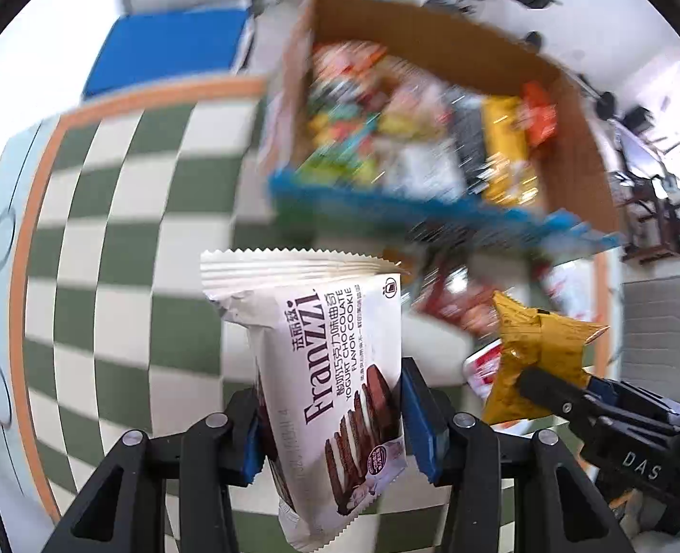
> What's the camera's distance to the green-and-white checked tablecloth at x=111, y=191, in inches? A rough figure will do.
Looks like 10 inches.
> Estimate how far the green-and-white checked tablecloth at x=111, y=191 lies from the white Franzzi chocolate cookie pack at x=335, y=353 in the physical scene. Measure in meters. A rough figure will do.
Around 0.35 meters, point to point.
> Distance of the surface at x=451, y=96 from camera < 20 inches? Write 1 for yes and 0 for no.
1
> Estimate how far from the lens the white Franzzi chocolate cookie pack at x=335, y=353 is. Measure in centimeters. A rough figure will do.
8 centimeters.
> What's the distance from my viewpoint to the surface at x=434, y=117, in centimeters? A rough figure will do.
27 centimeters from the camera.
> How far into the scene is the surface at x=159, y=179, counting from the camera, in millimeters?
About 268 millimeters from the camera.
